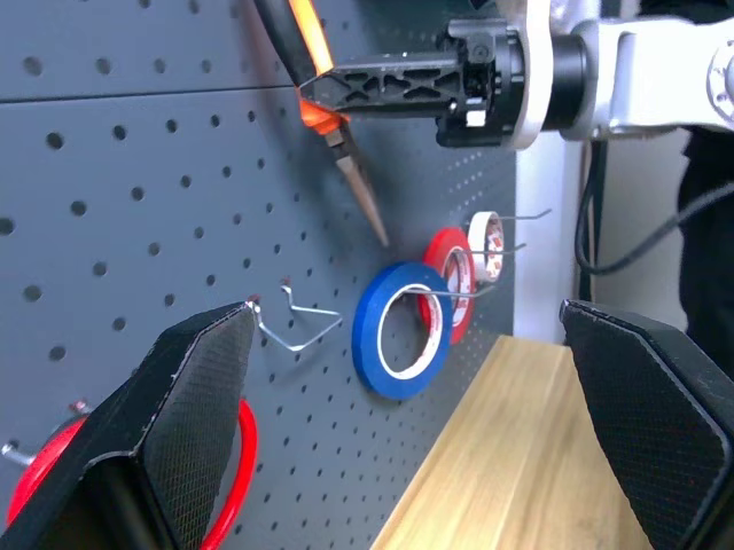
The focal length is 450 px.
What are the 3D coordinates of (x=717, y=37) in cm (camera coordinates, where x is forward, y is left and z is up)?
(20.7, -16.3, 11.2)

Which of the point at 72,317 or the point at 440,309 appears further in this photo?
the point at 440,309

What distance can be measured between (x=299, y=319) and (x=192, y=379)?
20.8cm

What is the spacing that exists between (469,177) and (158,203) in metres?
0.37

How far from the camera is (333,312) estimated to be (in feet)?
1.01

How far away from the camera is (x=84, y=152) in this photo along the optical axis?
0.17 meters

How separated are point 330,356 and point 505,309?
0.45m

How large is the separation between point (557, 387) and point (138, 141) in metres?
0.56

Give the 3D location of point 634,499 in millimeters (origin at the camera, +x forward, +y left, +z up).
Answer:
(76, -46, -38)

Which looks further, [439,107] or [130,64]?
[439,107]

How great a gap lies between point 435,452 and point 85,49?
1.540 ft

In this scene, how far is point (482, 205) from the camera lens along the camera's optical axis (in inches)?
21.16

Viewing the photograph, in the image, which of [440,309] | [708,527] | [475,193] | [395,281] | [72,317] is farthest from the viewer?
[475,193]

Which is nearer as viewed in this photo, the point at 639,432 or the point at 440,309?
the point at 639,432

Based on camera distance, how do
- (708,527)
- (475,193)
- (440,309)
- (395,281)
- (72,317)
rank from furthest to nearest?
(475,193), (440,309), (395,281), (72,317), (708,527)

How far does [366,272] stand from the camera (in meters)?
0.34

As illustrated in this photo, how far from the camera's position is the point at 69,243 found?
16.6 centimetres

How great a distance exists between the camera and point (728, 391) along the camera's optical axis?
0.213ft

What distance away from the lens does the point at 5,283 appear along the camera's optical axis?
0.494 feet

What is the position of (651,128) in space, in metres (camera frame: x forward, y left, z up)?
(0.221, -0.141, 0.074)

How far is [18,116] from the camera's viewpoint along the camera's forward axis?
0.15 metres

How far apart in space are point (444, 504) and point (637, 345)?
16.35 inches

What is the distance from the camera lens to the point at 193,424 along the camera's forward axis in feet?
0.23
